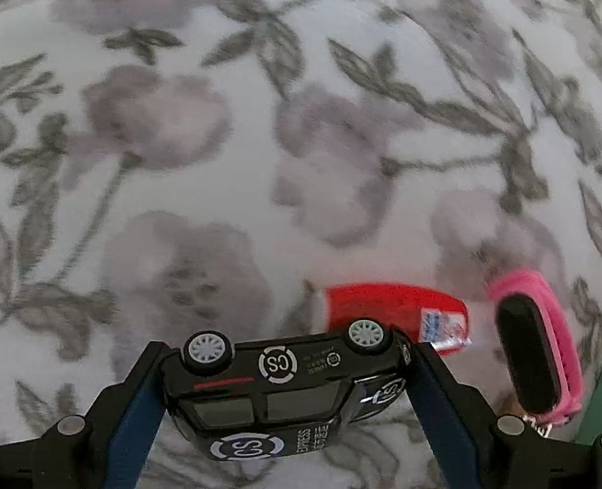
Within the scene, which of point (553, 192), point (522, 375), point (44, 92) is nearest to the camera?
point (522, 375)

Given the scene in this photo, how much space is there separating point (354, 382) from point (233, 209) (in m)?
0.076

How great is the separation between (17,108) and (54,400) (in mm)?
128

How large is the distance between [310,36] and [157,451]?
0.182 meters

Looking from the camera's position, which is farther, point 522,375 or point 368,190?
point 368,190

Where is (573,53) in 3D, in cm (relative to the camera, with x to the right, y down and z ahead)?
(17.6, -12.2, 18.0)

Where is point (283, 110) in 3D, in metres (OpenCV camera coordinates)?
(-0.007, -0.054, 0.149)

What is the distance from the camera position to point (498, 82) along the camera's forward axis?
0.164 meters

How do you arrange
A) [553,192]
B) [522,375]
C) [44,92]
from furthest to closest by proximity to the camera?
[553,192] → [44,92] → [522,375]

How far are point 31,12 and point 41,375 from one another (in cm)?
17.6

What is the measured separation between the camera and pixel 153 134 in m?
0.141

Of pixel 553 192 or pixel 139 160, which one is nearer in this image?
pixel 139 160

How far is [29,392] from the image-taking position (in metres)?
0.117

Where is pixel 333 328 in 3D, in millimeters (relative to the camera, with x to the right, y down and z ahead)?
(10, 26, 117)

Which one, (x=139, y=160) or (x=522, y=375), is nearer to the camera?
(x=522, y=375)

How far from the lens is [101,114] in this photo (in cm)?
13.9

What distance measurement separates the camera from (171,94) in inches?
5.69

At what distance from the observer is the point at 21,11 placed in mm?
136

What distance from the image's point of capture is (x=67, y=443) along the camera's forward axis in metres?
0.062

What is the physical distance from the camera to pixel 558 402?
0.339ft

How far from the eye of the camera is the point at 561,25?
184 mm

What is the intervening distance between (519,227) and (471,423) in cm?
11.1

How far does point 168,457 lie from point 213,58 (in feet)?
0.528
